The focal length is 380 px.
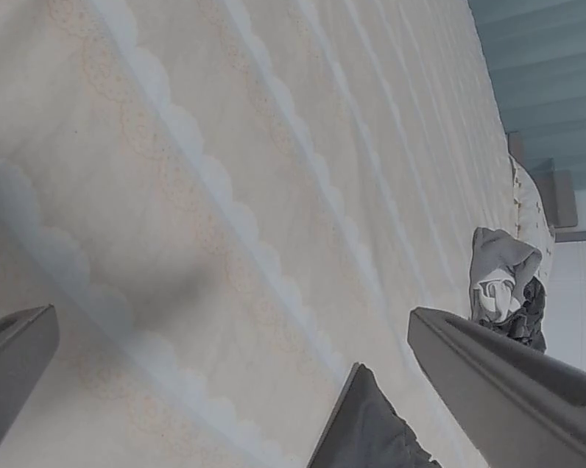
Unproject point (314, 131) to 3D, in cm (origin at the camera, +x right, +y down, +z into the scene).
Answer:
(1.5, -6.7, 24.8)

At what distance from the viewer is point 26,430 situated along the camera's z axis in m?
0.110

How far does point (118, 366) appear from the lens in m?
0.140

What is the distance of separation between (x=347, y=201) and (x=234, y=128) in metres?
0.122

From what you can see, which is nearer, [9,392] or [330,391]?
[9,392]

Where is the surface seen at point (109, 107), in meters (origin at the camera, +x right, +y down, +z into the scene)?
(-0.070, -0.046, 0.129)

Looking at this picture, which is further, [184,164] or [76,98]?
[184,164]

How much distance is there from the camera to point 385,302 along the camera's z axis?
1.135ft

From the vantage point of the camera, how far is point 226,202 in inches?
7.26

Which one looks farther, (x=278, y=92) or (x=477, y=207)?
(x=477, y=207)

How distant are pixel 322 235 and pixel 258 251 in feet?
0.211

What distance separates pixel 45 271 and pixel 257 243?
11.0cm

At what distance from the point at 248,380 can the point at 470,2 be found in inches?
63.20

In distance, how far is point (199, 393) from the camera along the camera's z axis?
0.577ft

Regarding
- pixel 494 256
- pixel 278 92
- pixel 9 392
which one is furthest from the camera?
pixel 494 256

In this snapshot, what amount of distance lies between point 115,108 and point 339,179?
0.176 metres

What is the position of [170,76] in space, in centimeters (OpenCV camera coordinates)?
(-5.3, -6.8, 15.1)

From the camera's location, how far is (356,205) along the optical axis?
297 millimetres

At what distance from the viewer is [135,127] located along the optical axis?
0.140 metres

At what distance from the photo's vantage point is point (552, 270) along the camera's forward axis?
1.466 meters

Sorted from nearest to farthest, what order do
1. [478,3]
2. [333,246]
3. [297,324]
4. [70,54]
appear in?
[70,54] → [297,324] → [333,246] → [478,3]

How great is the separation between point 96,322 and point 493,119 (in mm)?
1230

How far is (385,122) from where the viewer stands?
34.9cm
